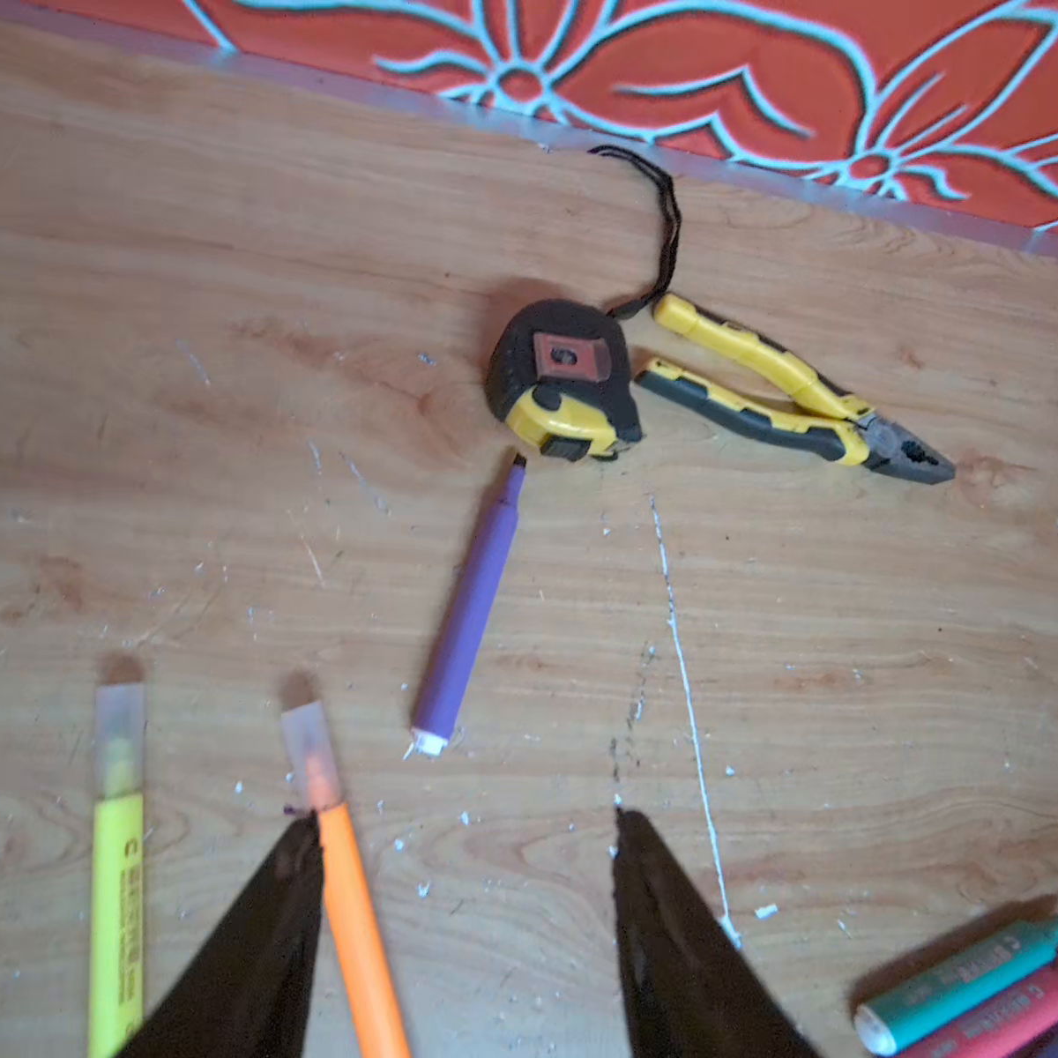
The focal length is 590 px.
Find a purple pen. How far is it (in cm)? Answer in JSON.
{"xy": [487, 556], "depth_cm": 25.2}
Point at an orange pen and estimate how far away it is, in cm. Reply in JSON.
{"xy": [376, 1011], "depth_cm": 20.5}
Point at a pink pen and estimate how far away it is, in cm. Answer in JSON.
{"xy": [999, 1026], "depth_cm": 24.7}
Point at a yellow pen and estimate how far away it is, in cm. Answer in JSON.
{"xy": [117, 817], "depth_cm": 20.1}
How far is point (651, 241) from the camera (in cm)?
32.5
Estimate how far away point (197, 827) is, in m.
0.22
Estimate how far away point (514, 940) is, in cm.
22.9
